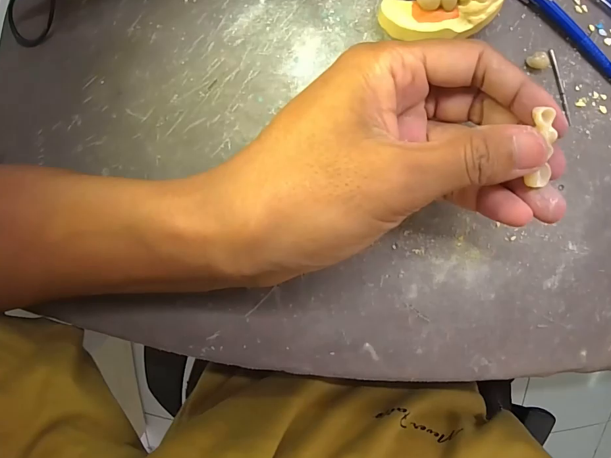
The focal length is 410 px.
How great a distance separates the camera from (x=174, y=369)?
47.6 centimetres

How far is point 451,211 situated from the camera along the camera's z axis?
18.4cm

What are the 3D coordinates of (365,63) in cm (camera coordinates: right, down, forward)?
(1.9, -5.6, 12.9)

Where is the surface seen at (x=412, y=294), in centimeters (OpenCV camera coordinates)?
(5.2, 3.3, 19.4)

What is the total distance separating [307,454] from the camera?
187 mm

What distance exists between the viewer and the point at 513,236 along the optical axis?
184 mm

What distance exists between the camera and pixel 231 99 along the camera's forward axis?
0.184 meters

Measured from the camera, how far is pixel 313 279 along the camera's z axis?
19.6cm

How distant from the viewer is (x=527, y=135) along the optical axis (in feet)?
0.387

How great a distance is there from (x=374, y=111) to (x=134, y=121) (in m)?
0.128

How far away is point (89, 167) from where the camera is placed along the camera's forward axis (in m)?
0.196

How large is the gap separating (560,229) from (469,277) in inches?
2.21

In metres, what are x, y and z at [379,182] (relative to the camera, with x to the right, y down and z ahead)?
(0.022, -0.014, 0.116)

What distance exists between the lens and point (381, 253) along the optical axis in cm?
19.1
